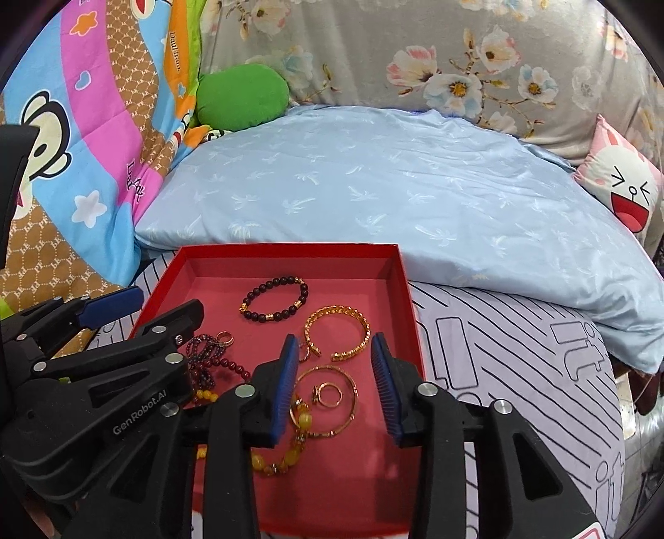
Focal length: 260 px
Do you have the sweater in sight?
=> No
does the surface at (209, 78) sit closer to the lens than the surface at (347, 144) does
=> No
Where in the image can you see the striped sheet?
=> (498, 353)
